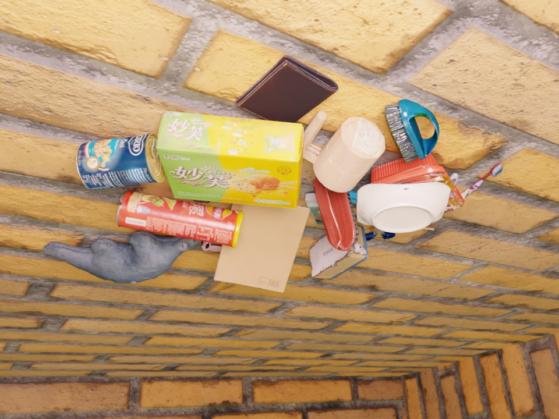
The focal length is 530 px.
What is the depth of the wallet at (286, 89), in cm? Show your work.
Edge pixels: (236, 102), (337, 85)
Real size across the line of sight ≈ 14.7 cm
Size in pixels = √((337 − 236)² + (102 − 85)²) = 102 px
Depth = focal length × real size ÷ size in pixels = 530 × 14.7 ÷ 102 = 76.4 cm
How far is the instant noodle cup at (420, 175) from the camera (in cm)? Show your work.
Edge pixels: (374, 167), (464, 201)
Real size across the line of sight ≈ 17.9 cm
Size in pixels = √((464 − 374)² + (201 − 167)²) = 96 px
Depth = focal length × real size ÷ size in pixels = 530 × 17.9 ÷ 96 = 98.8 cm
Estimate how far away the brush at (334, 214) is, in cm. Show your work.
Edge pixels: (316, 178), (335, 248)
Real size across the line of sight ≈ 13.4 cm
Size in pixels = √((335 − 316)² + (248 − 178)²) = 73 px
Depth = focal length × real size ÷ size in pixels = 530 × 13.4 ÷ 73 = 97.3 cm
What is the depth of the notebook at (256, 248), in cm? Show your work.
Edge pixels: (272, 207), (250, 286)
Real size across the line of sight ≈ 16.6 cm
Size in pixels = √((272 − 250)² + (286 − 207)²) = 82 px
Depth = focal length × real size ÷ size in pixels = 530 × 16.6 ÷ 82 = 107.3 cm
